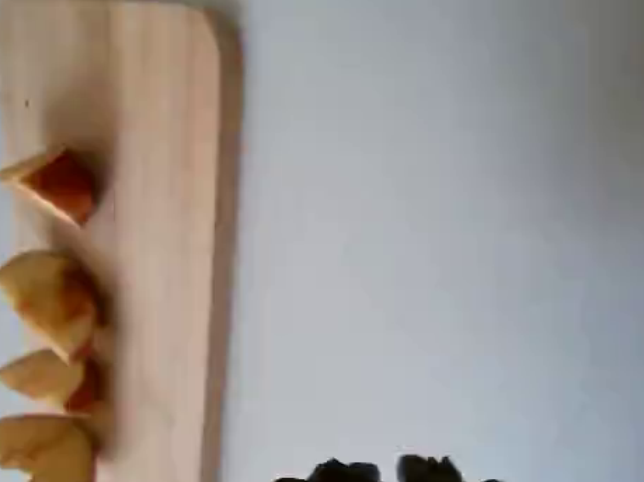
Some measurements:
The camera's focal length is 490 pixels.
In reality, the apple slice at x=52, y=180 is 3 centimeters wide.
